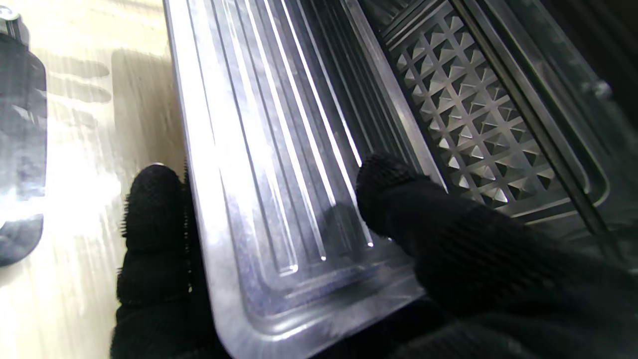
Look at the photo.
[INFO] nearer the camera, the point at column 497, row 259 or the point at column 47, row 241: the point at column 497, row 259
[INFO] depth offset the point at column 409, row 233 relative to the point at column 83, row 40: -93 mm
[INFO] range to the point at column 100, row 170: 146 mm
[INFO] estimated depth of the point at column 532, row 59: 204 mm
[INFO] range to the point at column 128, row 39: 189 mm
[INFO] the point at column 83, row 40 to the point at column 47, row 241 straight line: 127 mm
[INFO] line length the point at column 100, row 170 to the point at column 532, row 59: 301 mm
